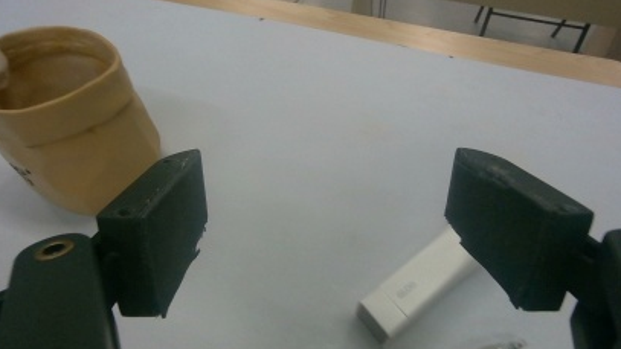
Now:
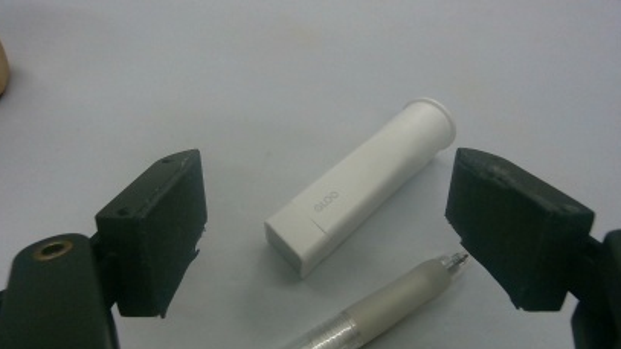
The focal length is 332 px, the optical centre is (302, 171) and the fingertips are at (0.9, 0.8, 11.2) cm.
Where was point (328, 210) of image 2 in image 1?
[408, 297]
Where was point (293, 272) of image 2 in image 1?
[376, 342]
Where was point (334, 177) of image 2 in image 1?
[412, 269]
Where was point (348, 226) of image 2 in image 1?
[423, 310]
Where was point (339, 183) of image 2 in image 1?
[416, 275]
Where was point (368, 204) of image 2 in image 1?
[439, 294]
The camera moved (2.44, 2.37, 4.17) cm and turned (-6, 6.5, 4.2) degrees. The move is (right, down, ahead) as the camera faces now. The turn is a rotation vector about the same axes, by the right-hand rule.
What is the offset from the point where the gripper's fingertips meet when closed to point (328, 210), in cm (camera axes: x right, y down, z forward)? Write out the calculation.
In image 1: (408, 297)
Lens distortion: small
Without the rotation = (408, 297) rotated by (6, -6.5, -4.2) degrees = (372, 249)
Disparity in x = 372 - 328 = 44 px
Pixels from centre = 372 - 302 = 70 px
Depth = (focal length * move right - pixels from centre * move ahead) / disparity = (332 * 2.44 - 70 * 4.17) / 44 = (810.08 - 291.9) / 44 = 518.18 / 44 = 11.8 cm
Right of the camera = (x - centre x) * depth / focal length = (328 - 302) * 11.8 / 332 = 0.9 cm
Down from the camera = (y - centre y) * depth / focal length = (210 - 171) * 11.8 / 332 = 1.4 cm
Offset = (right, down, depth) - fingertips = (0.9, 1.4, 11.8) - (0.9, 0.8, 11.2) = (0.0, 0.6, 0.6) cm
If I closed now, would that point be between the fingertips? yes
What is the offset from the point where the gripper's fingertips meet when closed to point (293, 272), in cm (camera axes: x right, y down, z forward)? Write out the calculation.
In image 1: (376, 342)
Lens distortion: small
Without the rotation = (376, 342) rotated by (6, -6.5, -4.2) degrees = (345, 293)
Disparity in x = 345 - 293 = 52 px
Pixels from centre = 345 - 302 = 43 px
Depth = (focal length * move right - pixels from centre * move ahead) / disparity = (332 * 2.44 - 43 * 4.17) / 52 = (810.08 - 179.31) / 52 = 630.77 / 52 = 12.1 cm
Right of the camera = (x - centre x) * depth / focal length = (293 - 302) * 12.1 / 332 = -0.3 cm
Down from the camera = (y - centre y) * depth / focal length = (272 - 171) * 12.1 / 332 = 3.7 cm
Offset = (right, down, depth) - fingertips = (-0.3, 3.7, 12.1) - (0.9, 0.8, 11.2) = (-1.2, 2.9, 0.9) cm
If I closed now, would that point be between the fingertips? no
